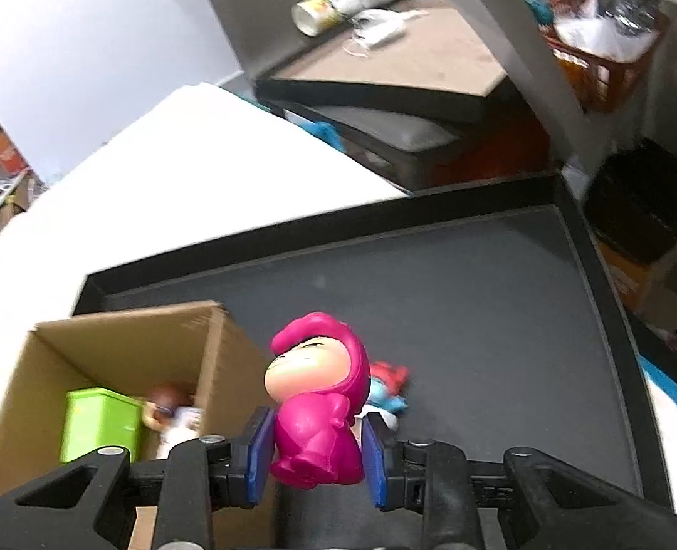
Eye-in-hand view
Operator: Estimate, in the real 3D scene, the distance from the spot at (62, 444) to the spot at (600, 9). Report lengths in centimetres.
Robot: 73.3
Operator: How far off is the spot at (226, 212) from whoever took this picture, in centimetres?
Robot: 44.1
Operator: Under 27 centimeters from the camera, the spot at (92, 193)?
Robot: no
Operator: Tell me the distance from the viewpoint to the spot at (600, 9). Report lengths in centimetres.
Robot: 46.8
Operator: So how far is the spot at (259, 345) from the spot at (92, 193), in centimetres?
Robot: 39.6
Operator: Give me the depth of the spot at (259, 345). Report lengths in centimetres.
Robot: 32.5
